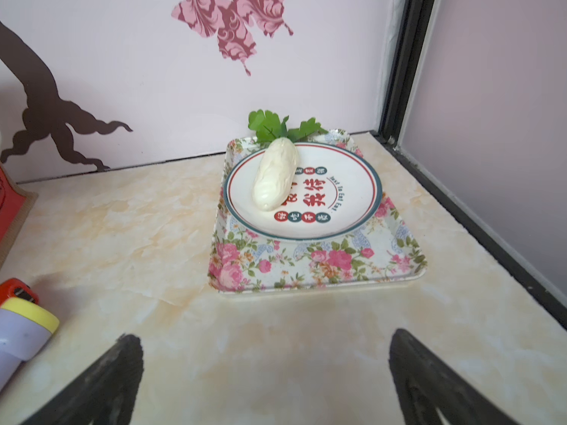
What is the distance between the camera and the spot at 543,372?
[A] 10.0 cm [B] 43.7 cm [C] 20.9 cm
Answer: [C]
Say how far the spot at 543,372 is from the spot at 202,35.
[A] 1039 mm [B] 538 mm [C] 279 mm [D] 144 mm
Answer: [B]
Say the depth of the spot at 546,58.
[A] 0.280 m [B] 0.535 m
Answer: [A]
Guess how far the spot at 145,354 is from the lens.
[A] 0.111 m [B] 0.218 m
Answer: [B]
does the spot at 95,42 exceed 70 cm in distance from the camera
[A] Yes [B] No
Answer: [B]
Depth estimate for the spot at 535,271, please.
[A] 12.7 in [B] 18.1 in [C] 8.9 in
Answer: [A]
